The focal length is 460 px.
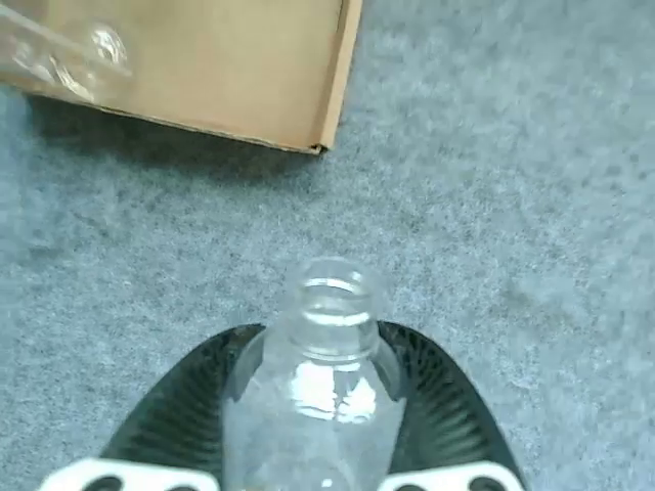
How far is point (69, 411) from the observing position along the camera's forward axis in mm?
250

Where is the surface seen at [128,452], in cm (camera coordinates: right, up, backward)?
(-3.4, -3.4, -7.5)

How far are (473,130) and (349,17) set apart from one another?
0.090 m

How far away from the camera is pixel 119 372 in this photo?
0.249 m

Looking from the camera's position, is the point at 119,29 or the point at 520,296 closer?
the point at 119,29

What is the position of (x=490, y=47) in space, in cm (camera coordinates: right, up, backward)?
(7.7, 10.1, -23.5)

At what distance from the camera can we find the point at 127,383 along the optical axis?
250mm

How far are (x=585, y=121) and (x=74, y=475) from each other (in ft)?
0.868

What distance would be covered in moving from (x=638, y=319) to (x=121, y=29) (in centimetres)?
31.5

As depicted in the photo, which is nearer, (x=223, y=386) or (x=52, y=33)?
(x=223, y=386)

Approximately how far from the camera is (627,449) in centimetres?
27.5

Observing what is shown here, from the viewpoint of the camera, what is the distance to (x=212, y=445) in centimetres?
8.4

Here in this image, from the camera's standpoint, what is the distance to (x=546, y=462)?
0.272 meters

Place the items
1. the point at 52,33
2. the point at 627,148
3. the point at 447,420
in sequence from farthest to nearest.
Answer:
the point at 627,148, the point at 52,33, the point at 447,420

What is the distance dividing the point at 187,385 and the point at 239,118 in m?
0.166

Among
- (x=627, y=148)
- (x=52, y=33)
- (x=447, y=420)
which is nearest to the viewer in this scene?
(x=447, y=420)

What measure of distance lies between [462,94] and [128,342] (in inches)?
8.60

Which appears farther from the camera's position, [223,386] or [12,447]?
[12,447]

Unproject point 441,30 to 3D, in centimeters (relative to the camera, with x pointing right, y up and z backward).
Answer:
(5.1, 10.9, -23.2)

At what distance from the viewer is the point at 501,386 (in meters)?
0.265

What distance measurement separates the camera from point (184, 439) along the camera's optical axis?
0.271 feet

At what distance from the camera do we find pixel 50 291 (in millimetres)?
241

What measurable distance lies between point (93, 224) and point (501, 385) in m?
0.238
